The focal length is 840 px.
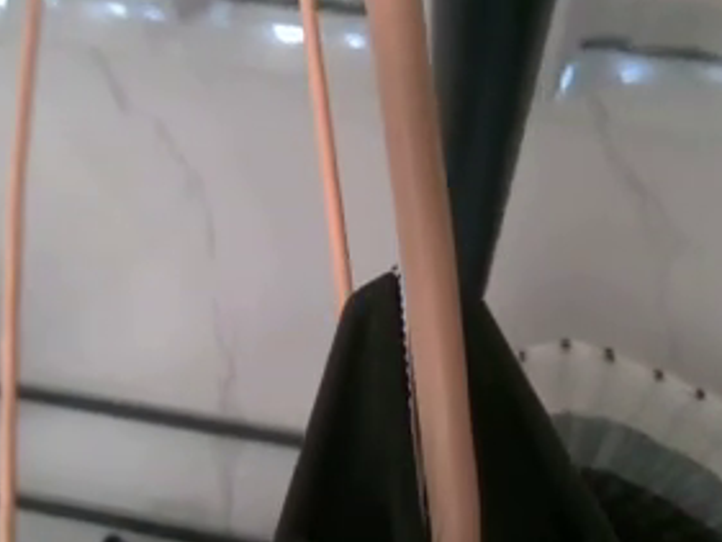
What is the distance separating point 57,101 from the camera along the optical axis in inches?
50.70

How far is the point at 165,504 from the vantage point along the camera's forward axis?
41.96 inches

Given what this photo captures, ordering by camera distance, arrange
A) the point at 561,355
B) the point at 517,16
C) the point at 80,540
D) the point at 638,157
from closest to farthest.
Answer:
1. the point at 517,16
2. the point at 561,355
3. the point at 80,540
4. the point at 638,157

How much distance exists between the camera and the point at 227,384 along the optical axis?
3.672ft

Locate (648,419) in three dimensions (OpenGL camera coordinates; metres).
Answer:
(0.249, -0.130, -0.726)

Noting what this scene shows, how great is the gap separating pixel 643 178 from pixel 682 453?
54.1 cm

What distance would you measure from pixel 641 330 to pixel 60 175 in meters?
0.86

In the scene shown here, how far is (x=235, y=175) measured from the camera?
122.8 cm

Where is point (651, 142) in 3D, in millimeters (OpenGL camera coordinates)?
(410, 181, -1206)

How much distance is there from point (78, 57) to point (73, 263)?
345 mm

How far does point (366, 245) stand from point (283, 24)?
0.39m

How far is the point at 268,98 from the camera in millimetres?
1269

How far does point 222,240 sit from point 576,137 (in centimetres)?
52.8

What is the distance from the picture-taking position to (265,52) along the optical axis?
4.247ft

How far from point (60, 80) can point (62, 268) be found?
313mm

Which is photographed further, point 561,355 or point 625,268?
point 625,268

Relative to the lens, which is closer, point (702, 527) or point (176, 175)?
point (702, 527)

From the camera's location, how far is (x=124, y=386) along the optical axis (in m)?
1.12

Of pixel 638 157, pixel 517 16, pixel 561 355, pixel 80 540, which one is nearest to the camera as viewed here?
pixel 517 16

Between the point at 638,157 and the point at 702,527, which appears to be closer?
the point at 702,527

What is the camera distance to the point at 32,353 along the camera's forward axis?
1.15m

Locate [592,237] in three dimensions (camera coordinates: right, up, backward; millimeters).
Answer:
(317, 44, -1165)

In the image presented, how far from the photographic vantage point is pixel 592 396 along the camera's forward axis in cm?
72.8
